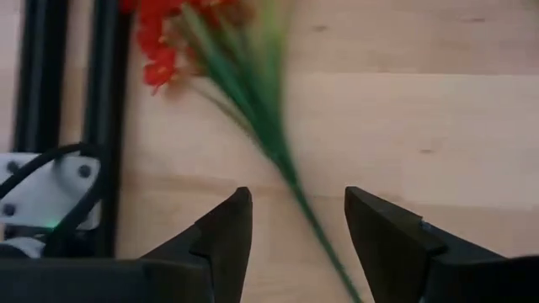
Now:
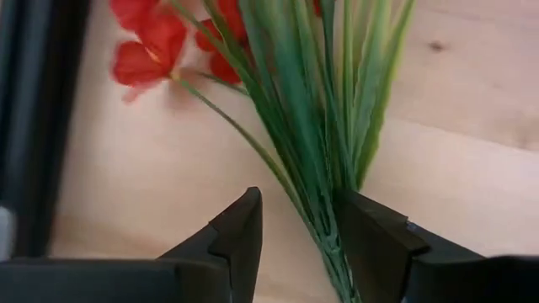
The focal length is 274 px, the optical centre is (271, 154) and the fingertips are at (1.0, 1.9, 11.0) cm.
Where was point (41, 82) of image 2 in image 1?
[111, 83]
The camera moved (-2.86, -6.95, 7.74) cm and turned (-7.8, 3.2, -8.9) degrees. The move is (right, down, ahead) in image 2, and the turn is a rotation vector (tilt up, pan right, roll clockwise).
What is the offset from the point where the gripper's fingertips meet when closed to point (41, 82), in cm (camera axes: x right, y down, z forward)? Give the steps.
In image 1: (111, 83)
Lens distortion: small
Without the rotation = (111, 83) rotated by (7.8, -3.2, 8.9) degrees = (98, 10)
Shift in y = 10 - 82 = -72 px
Pixels from centre = 10 - 154 = -144 px
Depth = (focal length * move down - pixels from centre * move ahead) / shift = (274 * (-6.95) - (-144) * 7.74) / (-72) = (-1904.3 - (-1114.56)) / (-72) = -789.74 / (-72) = 11.0 cm
Right of the camera ≈ -9.4 cm
Down from the camera ≈ -2.9 cm
From the fingertips = (right, down, depth) - fingertips = (-9.4, -2.9, 11.0) - (1.0, 1.9, 11.0) = (-10.4, -4.8, 0.0) cm
If I closed now, would that point be between the fingertips? no
